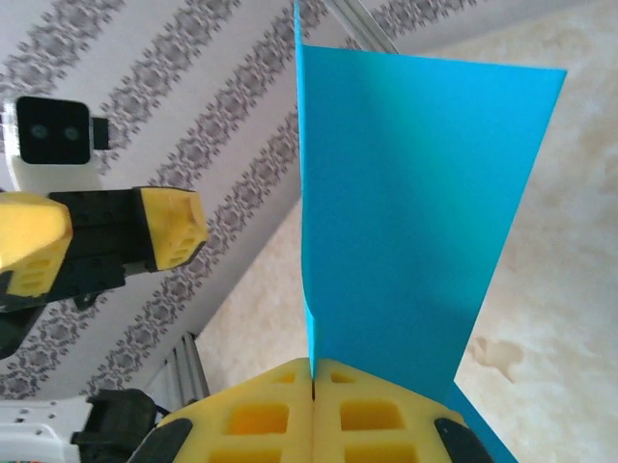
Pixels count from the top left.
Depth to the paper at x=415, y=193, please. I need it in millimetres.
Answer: About 94 millimetres.
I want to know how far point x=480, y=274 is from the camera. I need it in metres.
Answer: The camera is 0.104 metres from point x=480, y=274.
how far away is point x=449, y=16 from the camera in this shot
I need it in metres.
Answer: Its depth is about 0.636 metres.
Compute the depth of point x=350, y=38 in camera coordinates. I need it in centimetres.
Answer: Approximately 79.7 centimetres.
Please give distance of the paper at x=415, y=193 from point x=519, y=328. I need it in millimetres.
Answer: 254 millimetres
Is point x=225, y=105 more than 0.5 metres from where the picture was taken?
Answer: Yes
